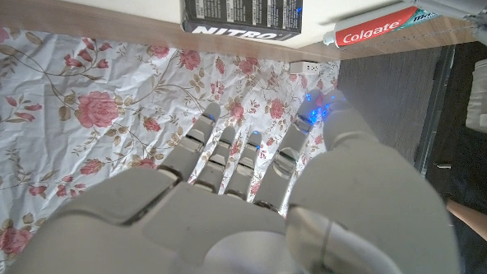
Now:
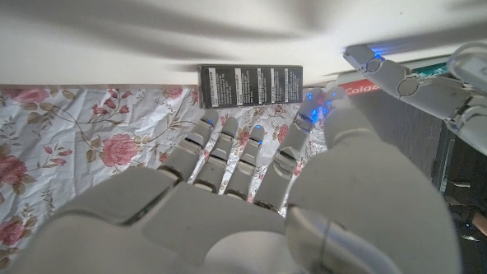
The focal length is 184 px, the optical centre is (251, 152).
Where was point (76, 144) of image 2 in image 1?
[45, 98]
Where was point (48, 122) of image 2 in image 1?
[10, 68]
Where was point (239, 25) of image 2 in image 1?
out of view
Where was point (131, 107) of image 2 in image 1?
[110, 62]
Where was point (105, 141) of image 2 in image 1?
[81, 98]
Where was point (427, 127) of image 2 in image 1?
[414, 113]
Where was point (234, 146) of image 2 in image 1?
[227, 119]
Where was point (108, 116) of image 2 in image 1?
[84, 70]
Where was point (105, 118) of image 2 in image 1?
[80, 71]
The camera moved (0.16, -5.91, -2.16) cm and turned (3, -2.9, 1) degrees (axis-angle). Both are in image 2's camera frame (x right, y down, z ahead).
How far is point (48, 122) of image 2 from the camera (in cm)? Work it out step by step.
Same point in image 1: (10, 68)
Lens distortion: small, but non-square pixels can throw off triangulation
Estimated depth ≈ 40.3 cm
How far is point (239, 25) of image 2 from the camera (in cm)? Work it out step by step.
Same point in image 1: out of view, so can't triangulate
Estimated depth ≈ 11.0 cm
